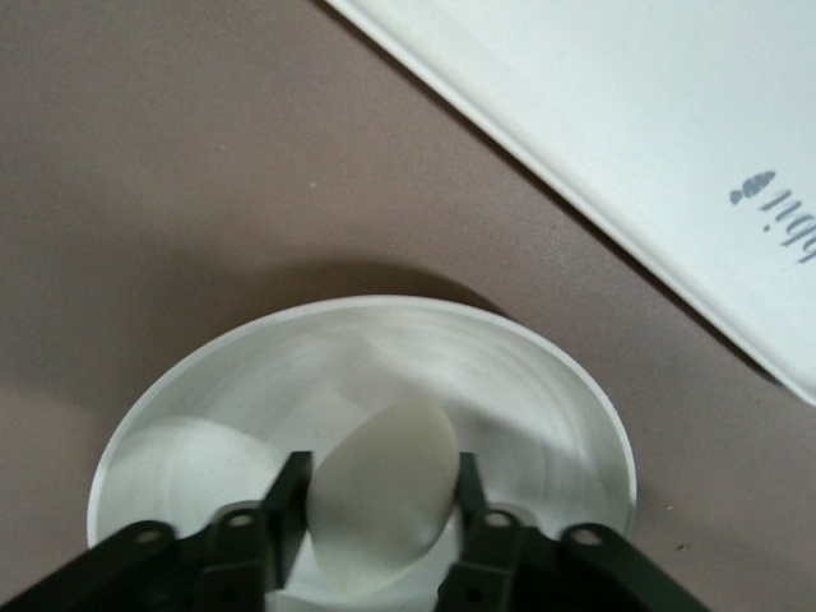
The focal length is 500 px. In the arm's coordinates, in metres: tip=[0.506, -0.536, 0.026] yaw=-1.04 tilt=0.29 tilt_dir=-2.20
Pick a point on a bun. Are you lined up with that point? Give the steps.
Bun: at (383, 504)
Going straight down, the gripper lands at: (380, 498)
Gap right in the image ≈ 0.000 m
Gap up in the image ≈ 0.018 m
Image right, in the arm's axes = (cos(yaw), sin(yaw)) = (cos(-1.04), sin(-1.04)) = (0.506, -0.862)
Image up, in the arm's axes = (-sin(yaw), cos(yaw)) = (0.862, 0.506)
Move = gap right * image right + gap up * image up = 0.000 * (0.506, -0.862) + 0.018 * (0.862, 0.506) = (0.016, 0.009) m
New position = tip + move = (0.506, -0.536) + (0.016, 0.009) = (0.522, -0.527) m
Length of the move = sqrt(0.016^2 + 0.009^2) = 0.018 m
Lined up (within 0.02 m)? 0.018 < 0.02, so yes
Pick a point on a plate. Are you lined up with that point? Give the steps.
Plate: at (536, 383)
Going straight down, the gripper lands at: (380, 498)
Gap right in the image ≈ 0.056 m
Gap up in the image ≈ 0.032 m
Image right, in the arm's axes = (cos(yaw), sin(yaw)) = (cos(-1.04), sin(-1.04)) = (0.506, -0.862)
Image up, in the arm's axes = (-sin(yaw), cos(yaw)) = (0.862, 0.506)
Move = gap right * image right + gap up * image up = 0.056 * (0.506, -0.862) + 0.032 * (0.862, 0.506) = (0.056, -0.032) m
New position = tip + move = (0.506, -0.536) + (0.056, -0.032) = (0.562, -0.568) m
Length of the move = sqrt(0.056^2 + (-0.032)^2) = 0.064 m
Lined up (within 0.02 m)? 0.064 >= 0.02, so no
